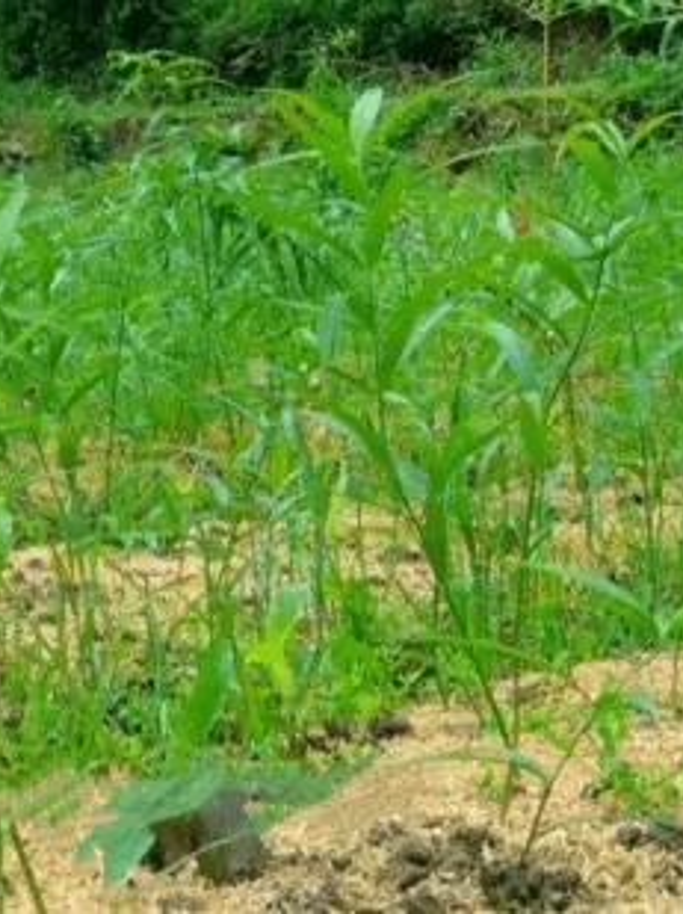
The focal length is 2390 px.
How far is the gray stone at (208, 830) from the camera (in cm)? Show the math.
Endpoints: (147, 857), (269, 857)
Real size ≈ 10.5 cm
Size in pixels = 269 − 147 = 122 px
Depth = focal length × real size ÷ size in pixels = 2390 × 10.5 ÷ 122 = 205.7 cm
